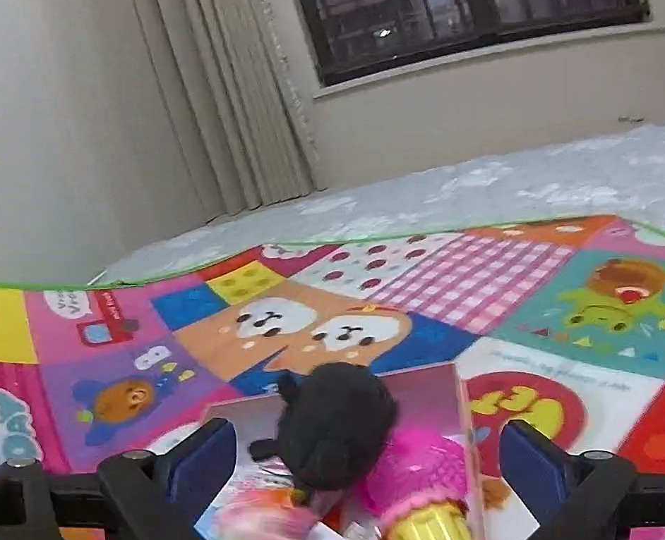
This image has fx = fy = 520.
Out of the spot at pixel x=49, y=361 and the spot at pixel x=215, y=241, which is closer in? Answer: Measured from the camera, the closer of the spot at pixel x=49, y=361 and the spot at pixel x=215, y=241 is the spot at pixel x=49, y=361.
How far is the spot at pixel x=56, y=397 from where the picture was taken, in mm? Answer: The distance from the camera to the spot at pixel x=56, y=397 is 560 mm.
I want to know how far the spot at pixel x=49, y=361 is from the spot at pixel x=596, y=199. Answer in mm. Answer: Straight-line distance, the spot at pixel x=49, y=361 to the spot at pixel x=596, y=199: 804 mm.
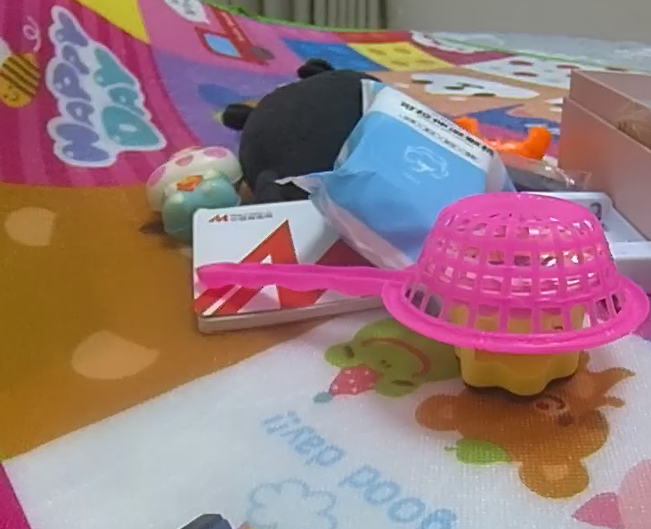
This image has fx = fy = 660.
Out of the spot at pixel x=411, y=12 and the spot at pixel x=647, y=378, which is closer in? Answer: Measured from the camera, the closer of the spot at pixel x=411, y=12 and the spot at pixel x=647, y=378 is the spot at pixel x=647, y=378.
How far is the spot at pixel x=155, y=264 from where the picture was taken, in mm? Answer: The distance from the camera to the spot at pixel x=155, y=264 is 297 mm.
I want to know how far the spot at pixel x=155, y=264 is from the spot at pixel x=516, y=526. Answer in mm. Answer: Straight-line distance, the spot at pixel x=155, y=264 to the spot at pixel x=516, y=526: 206 mm.
